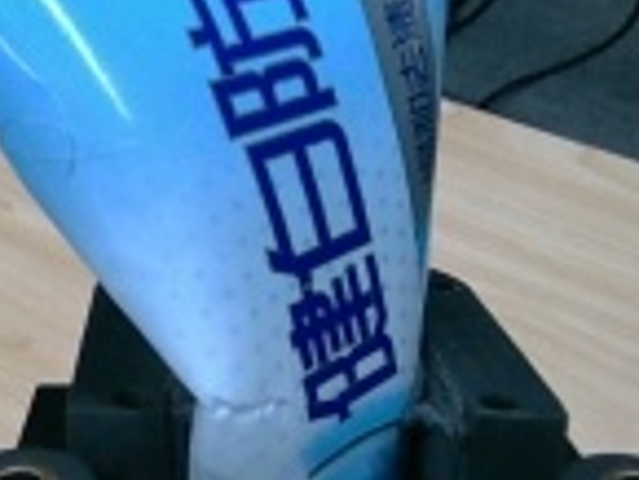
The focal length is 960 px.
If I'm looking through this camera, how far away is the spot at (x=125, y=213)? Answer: 0.072 m.
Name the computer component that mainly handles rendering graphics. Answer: the GPU
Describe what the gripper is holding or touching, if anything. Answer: It appears to be holding a blue and white tube with dark blue characters between its black jaws.
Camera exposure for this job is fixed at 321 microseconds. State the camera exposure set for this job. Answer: The camera exposure is set at 321 microseconds.
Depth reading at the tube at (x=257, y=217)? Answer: 0.075 m.
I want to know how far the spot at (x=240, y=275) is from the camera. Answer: 0.075 m.
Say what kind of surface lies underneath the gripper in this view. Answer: a light wood-grain surface
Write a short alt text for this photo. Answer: Close-up of a shiny blue and white tube with dark blue Chinese characters, between black gripper parts.
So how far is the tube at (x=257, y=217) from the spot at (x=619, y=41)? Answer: 1.618 m.
